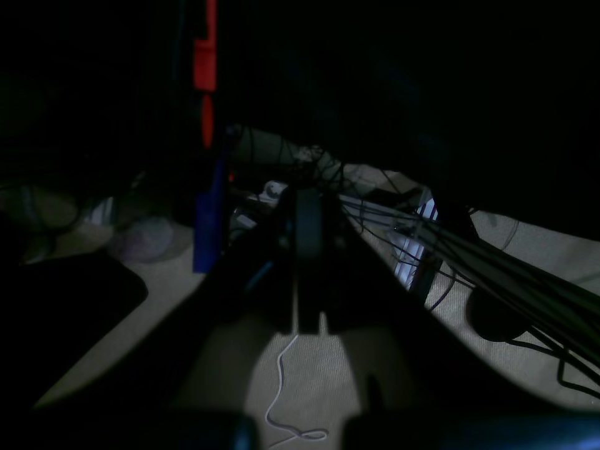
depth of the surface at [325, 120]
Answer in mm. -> 179 mm
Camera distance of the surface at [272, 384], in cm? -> 107.5 cm
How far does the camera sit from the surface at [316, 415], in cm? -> 109.8 cm
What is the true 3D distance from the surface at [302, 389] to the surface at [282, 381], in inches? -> 2.7 in
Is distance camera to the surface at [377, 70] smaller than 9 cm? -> No
